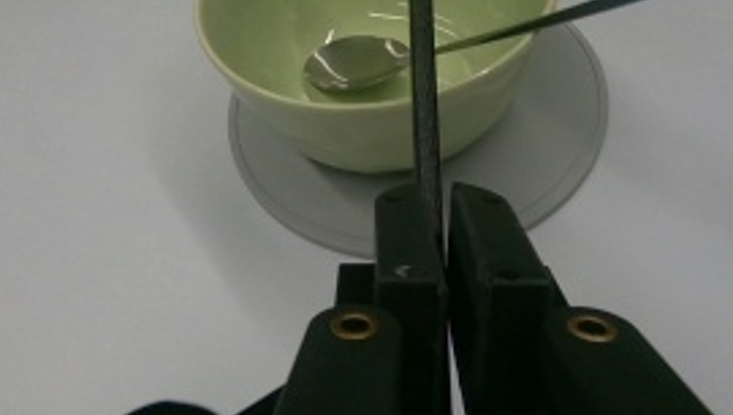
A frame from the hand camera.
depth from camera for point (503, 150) 23.0 centimetres
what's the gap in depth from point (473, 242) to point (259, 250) 14.1 centimetres
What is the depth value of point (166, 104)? 27.0 centimetres
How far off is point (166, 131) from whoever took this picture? 26.2 centimetres
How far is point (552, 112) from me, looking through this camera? 23.7 centimetres
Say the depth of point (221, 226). 23.2 centimetres
